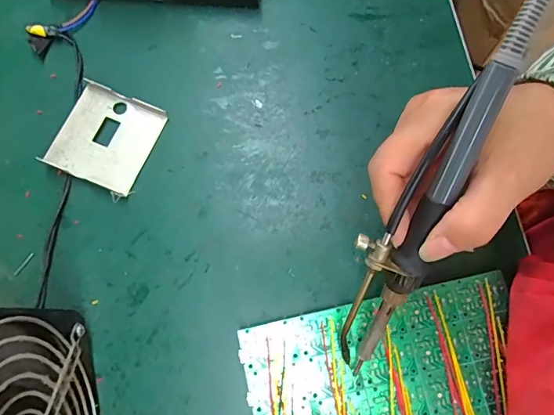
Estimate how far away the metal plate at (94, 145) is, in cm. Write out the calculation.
Edges: (126, 96), (82, 180)
True span ≈ 6.8 cm
Span in pixels = √((126 − 82)² + (180 − 96)²) = 95 px
Focal length ≈ 440 px
Distance from the camera = focal length × true span / span in pixels = 440 × 6.8 / 95 = 31.5 cm
